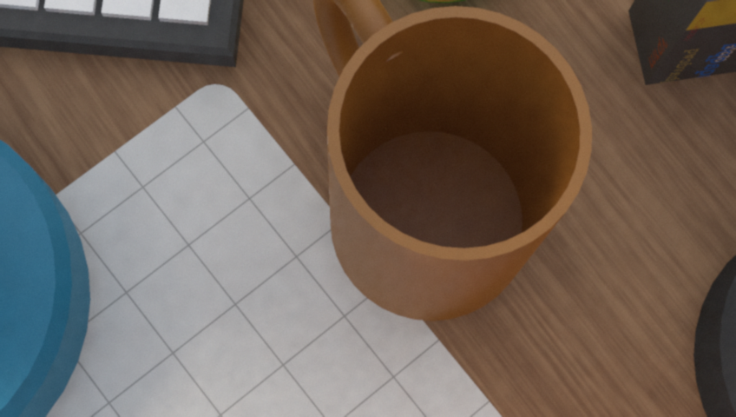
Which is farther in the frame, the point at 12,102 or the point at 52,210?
the point at 12,102

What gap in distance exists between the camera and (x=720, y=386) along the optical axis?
35.6 centimetres

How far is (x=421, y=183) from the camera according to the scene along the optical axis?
1.284ft

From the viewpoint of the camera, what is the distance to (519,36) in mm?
303

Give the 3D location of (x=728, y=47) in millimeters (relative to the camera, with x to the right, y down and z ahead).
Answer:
(117, -52, 380)

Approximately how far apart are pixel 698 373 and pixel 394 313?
0.099 meters

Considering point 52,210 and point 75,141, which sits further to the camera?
point 75,141

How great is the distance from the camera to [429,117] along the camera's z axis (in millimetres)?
381

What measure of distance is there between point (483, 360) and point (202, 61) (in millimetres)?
138

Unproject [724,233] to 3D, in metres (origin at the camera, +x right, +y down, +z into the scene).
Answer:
(0.119, 0.008, 0.394)

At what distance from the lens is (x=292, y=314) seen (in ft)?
1.260

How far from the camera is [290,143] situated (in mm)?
398

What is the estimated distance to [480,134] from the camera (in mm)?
384

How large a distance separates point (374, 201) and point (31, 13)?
0.131 m

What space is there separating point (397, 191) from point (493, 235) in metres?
0.035

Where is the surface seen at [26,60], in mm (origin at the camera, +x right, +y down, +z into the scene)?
(-117, -51, 403)

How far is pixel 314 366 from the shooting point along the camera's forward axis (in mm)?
380

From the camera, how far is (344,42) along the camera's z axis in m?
0.366

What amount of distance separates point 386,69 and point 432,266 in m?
0.060

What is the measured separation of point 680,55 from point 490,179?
0.073m

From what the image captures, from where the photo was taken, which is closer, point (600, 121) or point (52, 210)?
point (52, 210)
